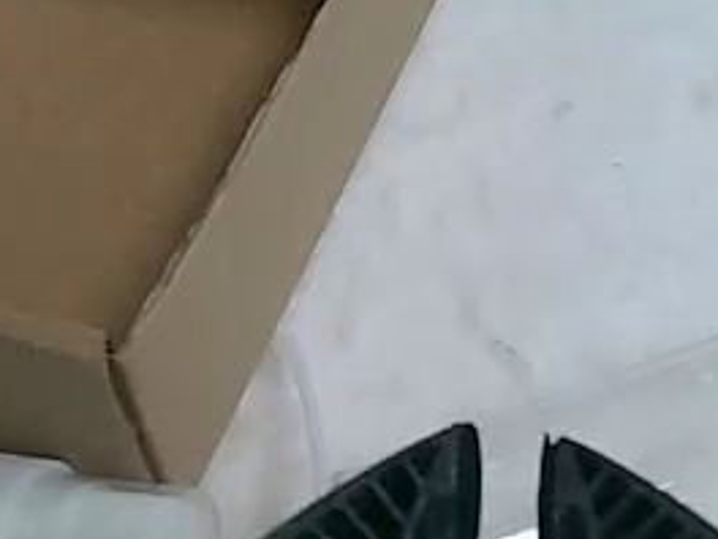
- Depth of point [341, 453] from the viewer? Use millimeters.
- It's about 224 millimeters away.
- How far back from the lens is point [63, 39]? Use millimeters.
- 296 millimeters, roughly.
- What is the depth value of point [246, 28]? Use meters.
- I'd estimate 0.294 meters.
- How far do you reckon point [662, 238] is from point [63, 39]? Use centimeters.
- Best guess: 14.4 centimeters.
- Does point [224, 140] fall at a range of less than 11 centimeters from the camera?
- Nope.
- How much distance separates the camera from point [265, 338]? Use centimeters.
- Looks like 23.4 centimeters.
